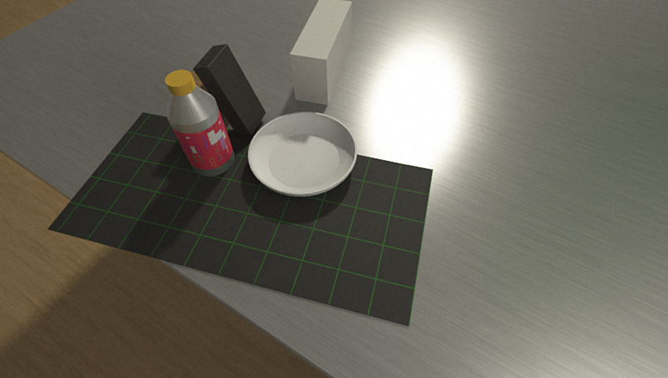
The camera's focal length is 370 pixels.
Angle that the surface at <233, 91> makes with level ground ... 72°
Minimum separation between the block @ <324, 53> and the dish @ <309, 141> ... 49mm
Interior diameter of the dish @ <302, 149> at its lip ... 145mm
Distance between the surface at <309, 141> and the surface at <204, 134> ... 155mm
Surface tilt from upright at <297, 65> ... 0°
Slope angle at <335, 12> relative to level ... 0°
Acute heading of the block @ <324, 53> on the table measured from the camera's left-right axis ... 76°
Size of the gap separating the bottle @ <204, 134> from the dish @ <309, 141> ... 26mm
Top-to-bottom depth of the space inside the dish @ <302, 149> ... 22mm
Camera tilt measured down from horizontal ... 54°
